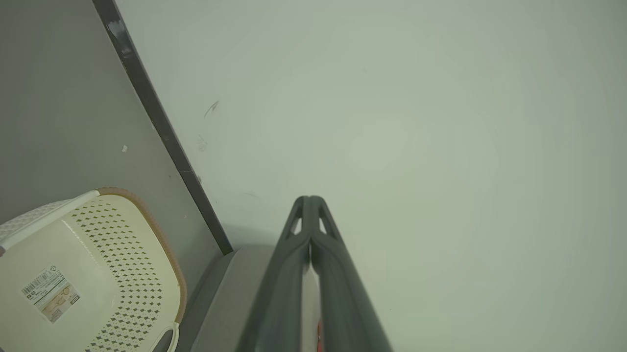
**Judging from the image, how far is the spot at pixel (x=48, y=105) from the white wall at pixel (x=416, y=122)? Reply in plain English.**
Best guess: 67.4 centimetres.

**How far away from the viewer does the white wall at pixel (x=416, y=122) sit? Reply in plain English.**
The depth is 51.3 centimetres.

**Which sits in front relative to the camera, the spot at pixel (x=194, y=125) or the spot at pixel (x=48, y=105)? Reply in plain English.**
The spot at pixel (x=48, y=105) is closest.

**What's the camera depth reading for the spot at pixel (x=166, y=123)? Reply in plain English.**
Around 59.3 centimetres.

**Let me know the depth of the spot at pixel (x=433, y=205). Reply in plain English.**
I'd estimate 61.8 centimetres.

